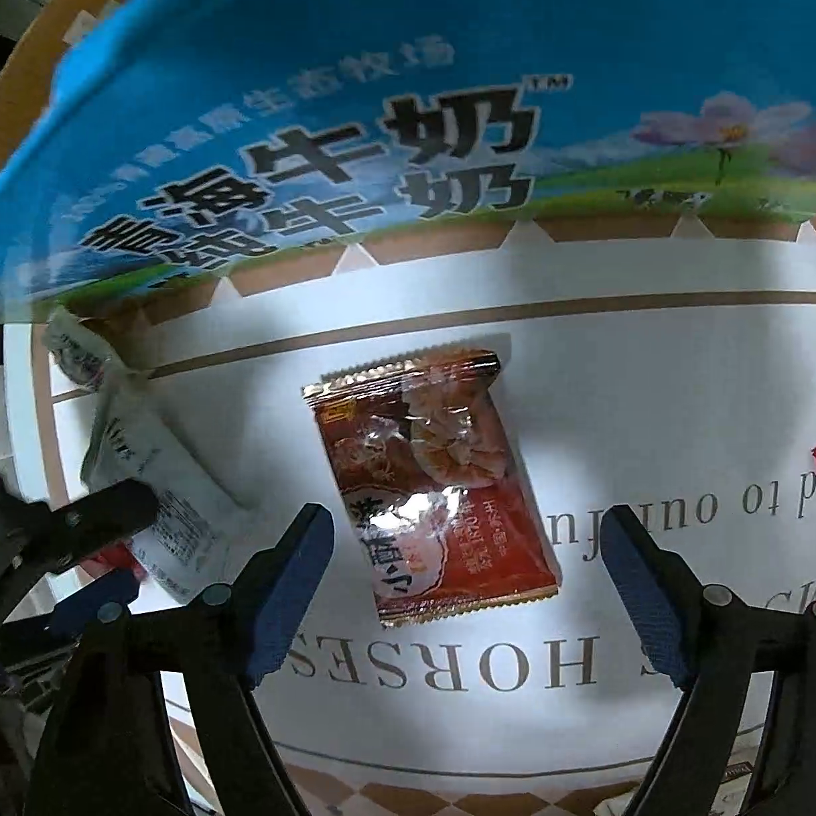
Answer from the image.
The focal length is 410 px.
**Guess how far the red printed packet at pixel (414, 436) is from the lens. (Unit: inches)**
The depth is 5 in.

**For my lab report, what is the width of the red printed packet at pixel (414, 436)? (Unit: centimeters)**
I'd say 6 cm.

